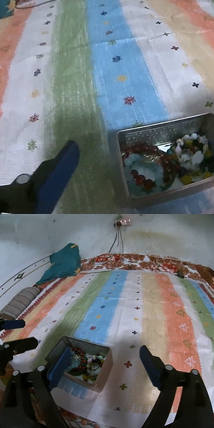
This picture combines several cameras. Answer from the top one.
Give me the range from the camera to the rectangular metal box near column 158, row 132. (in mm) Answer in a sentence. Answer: Its depth is about 245 mm.
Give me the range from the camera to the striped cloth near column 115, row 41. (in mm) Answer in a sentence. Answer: The striped cloth near column 115, row 41 sits about 432 mm away.
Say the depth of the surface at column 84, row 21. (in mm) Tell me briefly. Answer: Maybe 507 mm.
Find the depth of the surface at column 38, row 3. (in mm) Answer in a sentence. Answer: It's about 632 mm away.
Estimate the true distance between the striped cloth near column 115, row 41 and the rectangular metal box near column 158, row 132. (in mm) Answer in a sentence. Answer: That's roughly 279 mm.
